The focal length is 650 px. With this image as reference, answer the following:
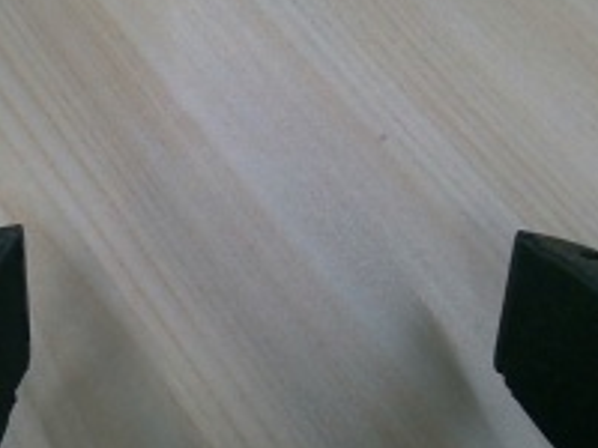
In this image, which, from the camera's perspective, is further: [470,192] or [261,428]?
[470,192]

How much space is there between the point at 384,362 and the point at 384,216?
0.028 meters

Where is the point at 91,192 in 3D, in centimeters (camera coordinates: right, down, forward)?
(-3.9, -0.6, 11.9)

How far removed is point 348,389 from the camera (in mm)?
114

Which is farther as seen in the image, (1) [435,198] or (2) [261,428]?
(1) [435,198]

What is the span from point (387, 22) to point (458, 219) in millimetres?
46

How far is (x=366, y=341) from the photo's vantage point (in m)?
0.118

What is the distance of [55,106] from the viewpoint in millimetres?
124

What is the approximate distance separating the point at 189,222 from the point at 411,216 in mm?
42

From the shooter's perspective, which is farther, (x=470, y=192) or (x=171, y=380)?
(x=470, y=192)

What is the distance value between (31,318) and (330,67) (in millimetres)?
78

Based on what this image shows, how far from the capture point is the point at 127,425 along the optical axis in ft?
0.348

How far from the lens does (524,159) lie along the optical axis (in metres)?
0.136

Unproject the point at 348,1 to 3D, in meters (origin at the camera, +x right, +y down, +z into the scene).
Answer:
(0.010, -0.049, 0.144)

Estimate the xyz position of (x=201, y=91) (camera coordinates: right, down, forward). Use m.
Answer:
(-0.020, -0.027, 0.131)

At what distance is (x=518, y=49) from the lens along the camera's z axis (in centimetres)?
14.6

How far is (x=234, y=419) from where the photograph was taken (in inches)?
4.31

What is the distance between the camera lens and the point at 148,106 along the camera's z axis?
12.8 cm

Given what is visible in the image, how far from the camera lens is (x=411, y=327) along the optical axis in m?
0.120

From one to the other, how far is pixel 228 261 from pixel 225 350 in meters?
0.016

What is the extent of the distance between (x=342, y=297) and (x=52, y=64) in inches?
2.94
